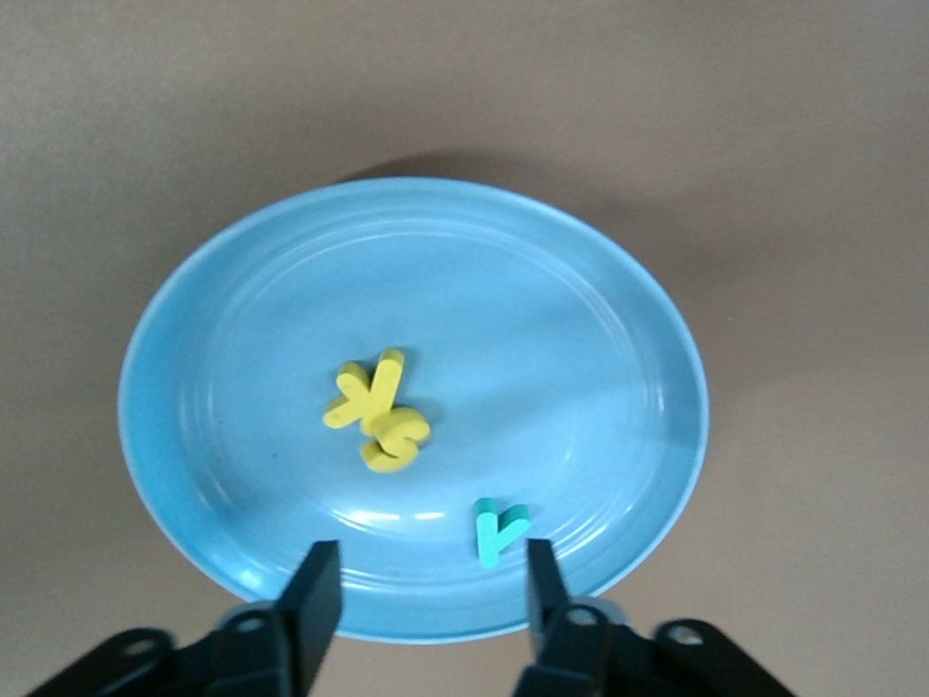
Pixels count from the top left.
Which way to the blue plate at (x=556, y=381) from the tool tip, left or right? right
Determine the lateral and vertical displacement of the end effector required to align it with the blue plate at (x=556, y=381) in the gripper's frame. right: 41 millimeters, up: 50 millimeters
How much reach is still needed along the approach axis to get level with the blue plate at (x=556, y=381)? 41 millimeters
